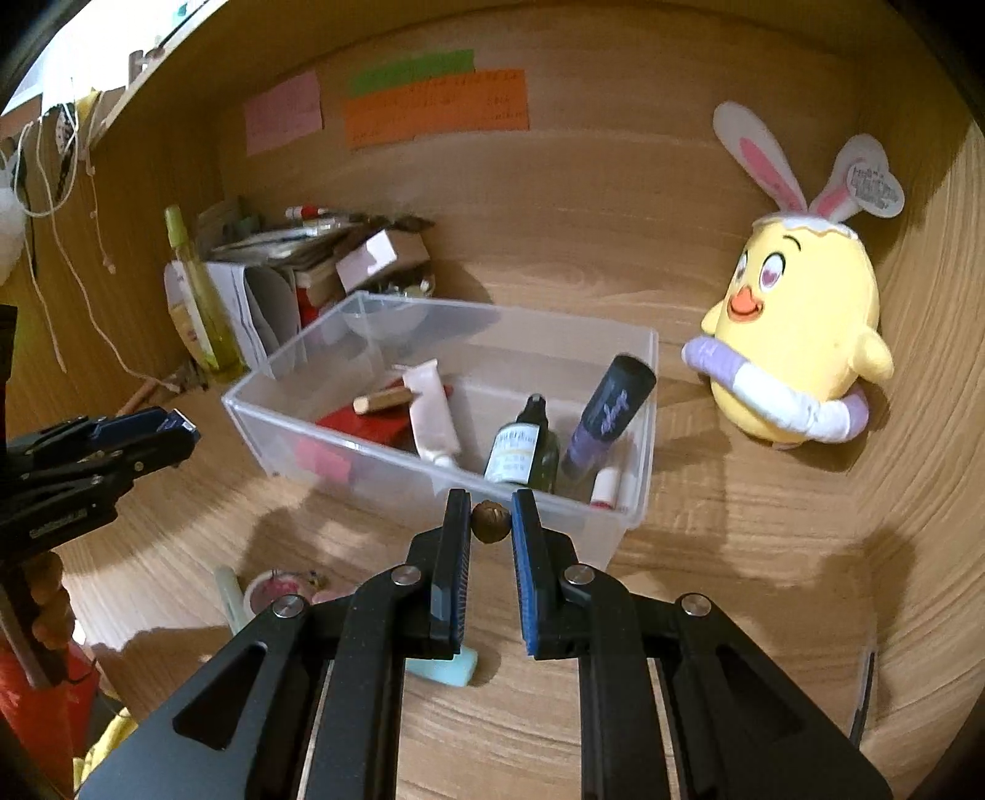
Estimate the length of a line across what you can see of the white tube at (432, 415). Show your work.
Physical size ~ 3.0 cm
Opposite edges: (411, 422), (449, 411)
Size in the image = sqrt((449 - 411)**2 + (422 - 411)**2) = 40 px
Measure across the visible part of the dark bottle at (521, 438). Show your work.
Physical size ~ 3.7 cm
Opposite edges: (496, 434), (558, 446)
Size in the image = sqrt((558 - 496)**2 + (446 - 434)**2) = 63 px
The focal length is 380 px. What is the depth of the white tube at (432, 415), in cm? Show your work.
Depth = focal length * physical size / size in the image = 380 * 3.0 / 40 = 28.5 cm
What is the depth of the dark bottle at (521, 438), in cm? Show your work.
Depth = focal length * physical size / size in the image = 380 * 3.7 / 63 = 22.3 cm
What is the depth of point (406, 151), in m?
0.326
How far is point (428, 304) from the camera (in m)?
0.299
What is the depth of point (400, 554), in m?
0.212
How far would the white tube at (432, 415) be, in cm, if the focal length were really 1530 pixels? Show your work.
Depth = focal length * physical size / size in the image = 1530 * 3.0 / 40 = 114.8 cm
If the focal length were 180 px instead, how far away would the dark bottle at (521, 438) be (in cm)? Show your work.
Depth = focal length * physical size / size in the image = 180 * 3.7 / 63 = 10.6 cm
